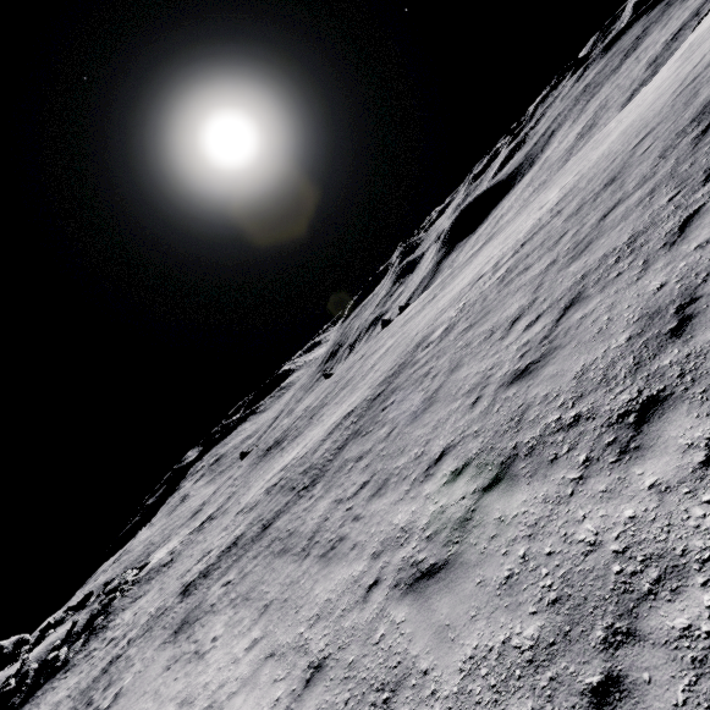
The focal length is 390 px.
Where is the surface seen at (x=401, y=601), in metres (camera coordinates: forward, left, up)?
(5.44, -0.65, -3.41)

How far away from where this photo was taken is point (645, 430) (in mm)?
4106

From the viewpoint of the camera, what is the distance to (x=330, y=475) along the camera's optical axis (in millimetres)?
14120

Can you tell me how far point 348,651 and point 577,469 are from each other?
404cm

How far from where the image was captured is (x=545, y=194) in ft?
69.9

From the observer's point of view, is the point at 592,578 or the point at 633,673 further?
the point at 592,578

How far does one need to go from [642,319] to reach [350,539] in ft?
22.6

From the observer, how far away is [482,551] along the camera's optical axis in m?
4.85

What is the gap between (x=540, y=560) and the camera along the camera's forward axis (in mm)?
4026

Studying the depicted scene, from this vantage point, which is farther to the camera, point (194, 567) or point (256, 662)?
point (194, 567)

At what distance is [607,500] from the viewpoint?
388cm

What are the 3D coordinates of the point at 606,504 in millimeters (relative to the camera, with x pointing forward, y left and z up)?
(3863, -2537, -1497)

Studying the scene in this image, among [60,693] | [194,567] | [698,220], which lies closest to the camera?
[698,220]

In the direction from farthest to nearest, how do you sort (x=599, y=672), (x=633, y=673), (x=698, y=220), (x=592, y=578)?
1. (x=698, y=220)
2. (x=592, y=578)
3. (x=599, y=672)
4. (x=633, y=673)

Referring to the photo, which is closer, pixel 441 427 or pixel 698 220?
pixel 698 220

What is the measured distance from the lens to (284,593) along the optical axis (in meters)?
9.30

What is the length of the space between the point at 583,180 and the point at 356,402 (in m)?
14.6

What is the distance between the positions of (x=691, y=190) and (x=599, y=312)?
3034 millimetres

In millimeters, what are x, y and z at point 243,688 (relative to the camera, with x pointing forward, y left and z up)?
(7190, 1973, -5971)

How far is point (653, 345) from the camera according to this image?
4.92 metres

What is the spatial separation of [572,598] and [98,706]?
60.4 ft

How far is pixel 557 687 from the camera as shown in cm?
305

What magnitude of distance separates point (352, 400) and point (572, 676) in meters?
20.3
